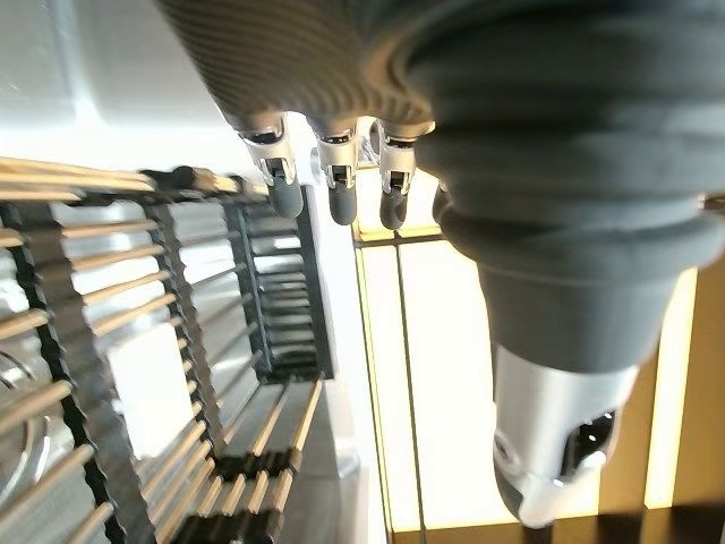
**What's the range from the camera to the point at <291, 204>? Reply in plain English.**
In camera coordinates, the point at <291, 204> has a depth of 17.8 cm.

**how far away is the point at <501, 424> from the camera in this shot
Reply in plain English.**
The camera's distance to the point at <501, 424> comes out to 7.8 cm.

**Can you measure the point at <291, 204> to the point at <289, 150>? Reply in plain English.**
The direct distance between the point at <291, 204> and the point at <289, 150> works out to 3.3 cm.

**Find the depth of the point at <512, 155>. Reply in plain English.**
Relative to the camera, the point at <512, 155> sits at a depth of 5.1 cm.

**What distance is there between the point at <204, 69> and the point at <512, 155>? Reply in plain English.**
The point at <204, 69> and the point at <512, 155> are 7.2 cm apart.

**Camera-to-point at <334, 107> range? Reply in plain English.**
The scene depth at the point at <334, 107> is 8.8 cm.

**please estimate depth for the point at <590, 405>
Reply in plain English.**
The camera sees the point at <590, 405> at a depth of 6.4 cm.

**So how far away from us is the point at <289, 150> in this picture? Reply in plain English.**
The point at <289, 150> appears at a camera distance of 14.9 cm.

